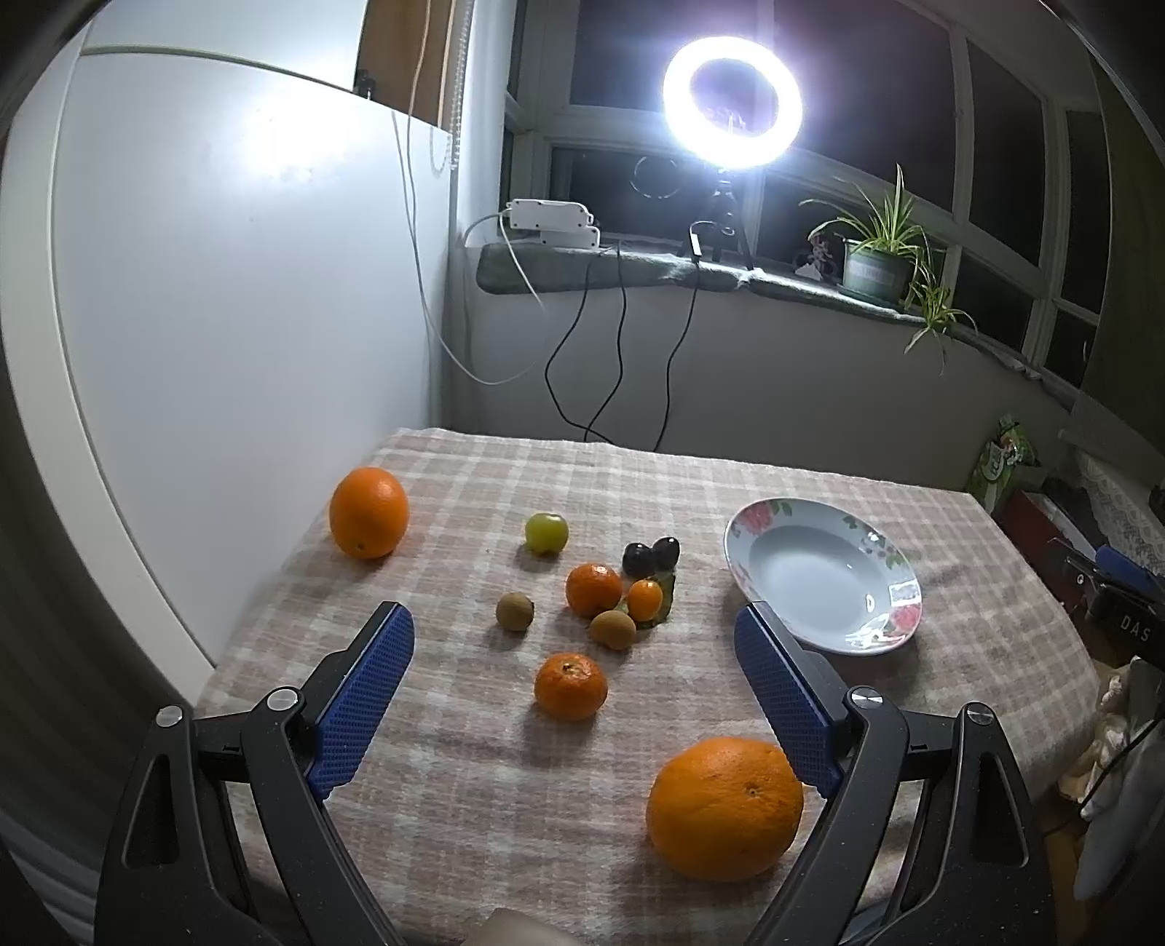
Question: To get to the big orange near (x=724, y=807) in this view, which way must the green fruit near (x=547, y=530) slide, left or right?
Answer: right

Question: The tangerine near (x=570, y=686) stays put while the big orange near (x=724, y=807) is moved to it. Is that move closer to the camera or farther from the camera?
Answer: farther

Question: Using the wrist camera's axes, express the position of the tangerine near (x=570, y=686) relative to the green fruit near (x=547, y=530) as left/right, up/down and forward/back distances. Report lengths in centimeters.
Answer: 1.8 to the right, then 6.9 down, then 12.1 back

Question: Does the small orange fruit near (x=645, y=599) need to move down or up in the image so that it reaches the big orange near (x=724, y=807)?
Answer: down

